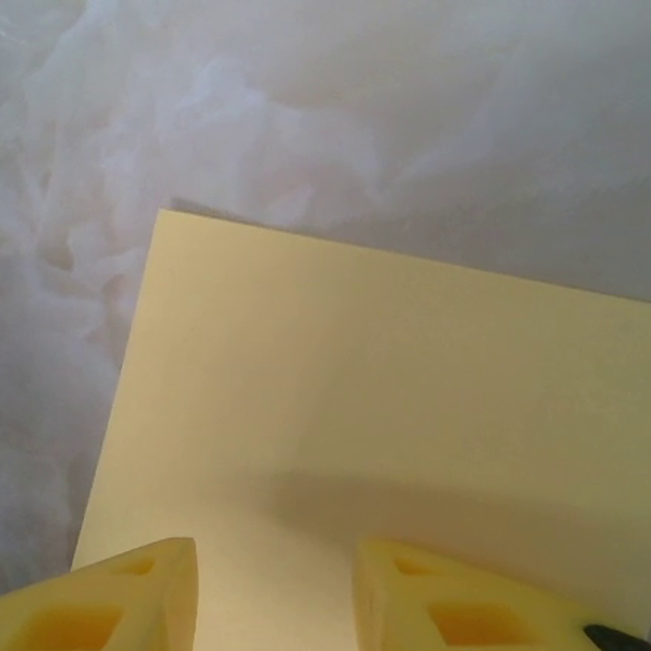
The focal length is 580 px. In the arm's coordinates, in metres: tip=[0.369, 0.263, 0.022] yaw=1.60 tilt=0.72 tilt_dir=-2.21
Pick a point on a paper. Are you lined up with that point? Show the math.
Paper: at (323, 393)
Going straight down, the gripper lands at: (316, 542)
Gap right in the image ≈ 0.003 m
Gap up in the image ≈ 0.027 m
Image right, in the arm's axes = (cos(yaw), sin(yaw)) = (cos(1.60), sin(1.60)) = (-0.029, 1.000)
Image up, in the arm's axes = (-sin(yaw), cos(yaw)) = (-1.000, -0.029)
Move = gap right * image right + gap up * image up = 0.003 * (-0.029, 1.000) + 0.027 * (-1.000, -0.029) = (-0.027, 0.002) m
Goal = tip + move = (0.369, 0.263) + (-0.027, 0.002) = (0.342, 0.265) m
Distance to move = sqrt((-0.027)^2 + 0.002^2) = 0.027 m
Lined up (within 0.02 m)? 0.027 >= 0.02, so no
